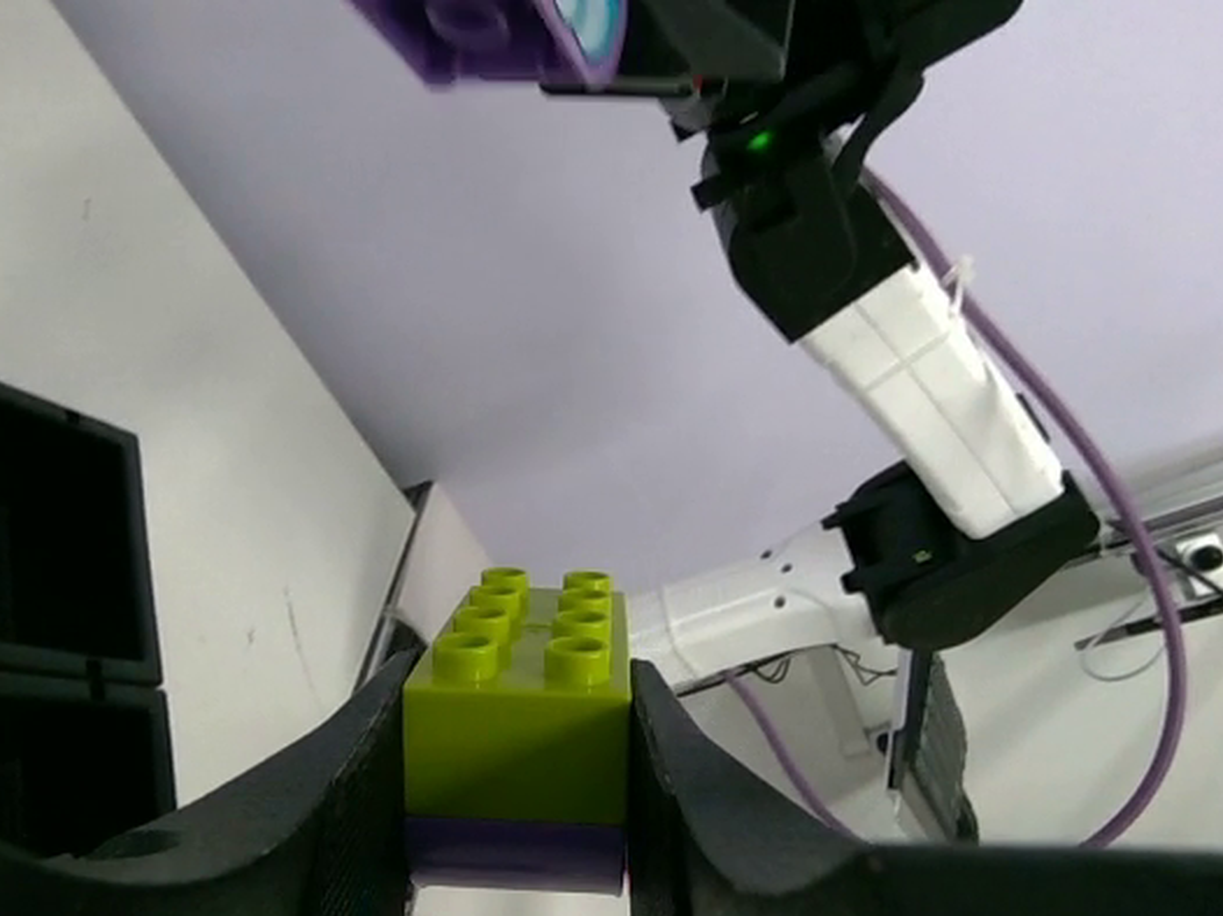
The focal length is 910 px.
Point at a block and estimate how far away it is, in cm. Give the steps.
Pixel: (519, 696)
Endpoints: (406, 691), (629, 700)
Span in pixels = √((629 - 406)² + (700 - 691)²) = 223 px
True span ≈ 3.0 cm
Distance = focal length × true span / span in pixels = 910 × 3.0 / 223 = 12.2 cm
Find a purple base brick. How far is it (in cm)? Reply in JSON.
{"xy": [456, 854], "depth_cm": 12.4}
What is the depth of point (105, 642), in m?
0.380
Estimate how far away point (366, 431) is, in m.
0.816
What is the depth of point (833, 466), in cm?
82.9
